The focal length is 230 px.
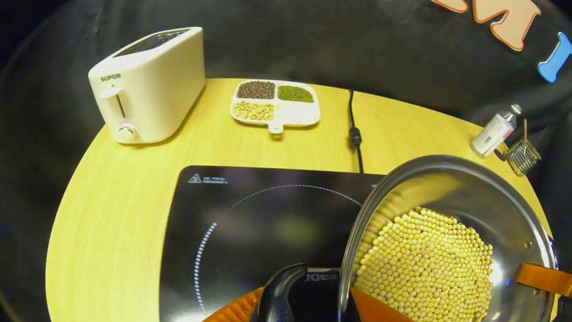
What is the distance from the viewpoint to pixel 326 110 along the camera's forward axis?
16.42 inches

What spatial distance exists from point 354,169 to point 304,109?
0.155 meters

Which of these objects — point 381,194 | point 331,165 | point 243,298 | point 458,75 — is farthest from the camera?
point 458,75

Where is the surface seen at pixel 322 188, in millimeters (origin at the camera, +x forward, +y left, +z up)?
(240, -39, -33)

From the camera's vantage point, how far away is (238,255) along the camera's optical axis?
0.178 m

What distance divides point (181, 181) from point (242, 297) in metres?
0.157

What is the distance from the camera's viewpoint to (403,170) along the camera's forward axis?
0.155 meters

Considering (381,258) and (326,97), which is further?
(326,97)

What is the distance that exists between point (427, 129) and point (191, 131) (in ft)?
1.573

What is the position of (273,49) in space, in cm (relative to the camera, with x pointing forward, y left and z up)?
(41.3, 3.0, 25.9)

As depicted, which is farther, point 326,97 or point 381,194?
point 326,97

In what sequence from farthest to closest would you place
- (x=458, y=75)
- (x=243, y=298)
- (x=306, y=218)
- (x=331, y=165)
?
(x=458, y=75)
(x=331, y=165)
(x=306, y=218)
(x=243, y=298)

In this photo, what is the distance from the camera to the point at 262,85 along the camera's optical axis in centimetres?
43.2

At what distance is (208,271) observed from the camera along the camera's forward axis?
0.537 ft

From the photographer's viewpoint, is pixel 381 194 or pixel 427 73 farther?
pixel 427 73

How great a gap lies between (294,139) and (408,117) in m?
0.291

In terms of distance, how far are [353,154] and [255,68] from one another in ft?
0.964

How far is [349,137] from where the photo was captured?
1.162 feet

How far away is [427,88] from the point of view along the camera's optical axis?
45.0 centimetres

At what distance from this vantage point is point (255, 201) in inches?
8.61

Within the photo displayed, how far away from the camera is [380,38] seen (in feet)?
1.206

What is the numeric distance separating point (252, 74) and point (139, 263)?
441 mm

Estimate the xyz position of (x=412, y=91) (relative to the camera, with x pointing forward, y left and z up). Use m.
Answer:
(0.466, -0.294, 0.203)
